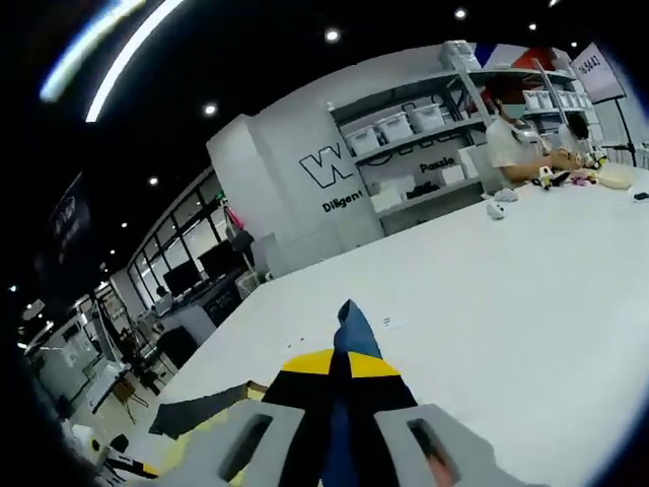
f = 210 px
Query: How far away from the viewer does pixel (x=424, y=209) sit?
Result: 7.5 feet
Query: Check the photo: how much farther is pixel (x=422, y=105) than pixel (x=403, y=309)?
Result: 5.3 feet
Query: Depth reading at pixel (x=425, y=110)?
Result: 5.2 feet
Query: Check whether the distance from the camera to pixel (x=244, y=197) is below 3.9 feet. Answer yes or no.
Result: No
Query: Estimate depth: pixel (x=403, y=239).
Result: 2.7 feet
